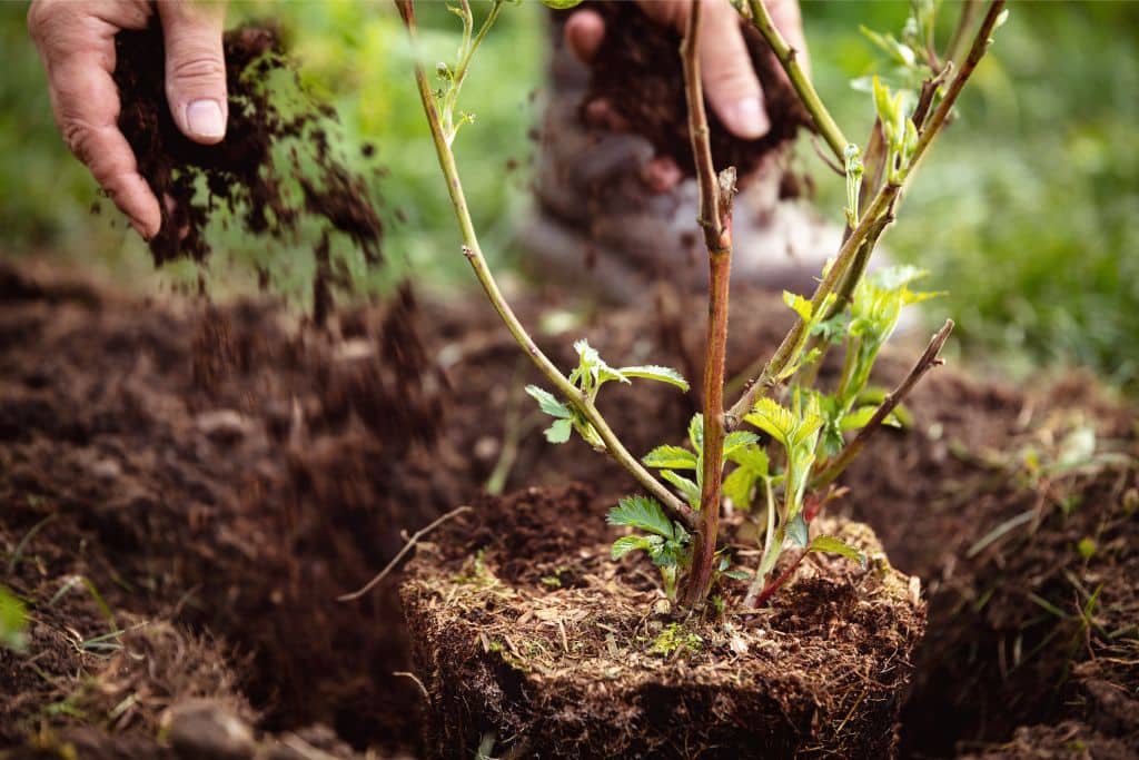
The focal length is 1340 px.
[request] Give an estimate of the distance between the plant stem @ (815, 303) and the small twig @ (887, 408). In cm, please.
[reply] It comes to 6.4 centimeters.
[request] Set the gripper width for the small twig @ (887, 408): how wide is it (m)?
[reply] Around 0.005 meters, I'd say.
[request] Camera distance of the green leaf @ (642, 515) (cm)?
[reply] Around 48.5 centimeters.
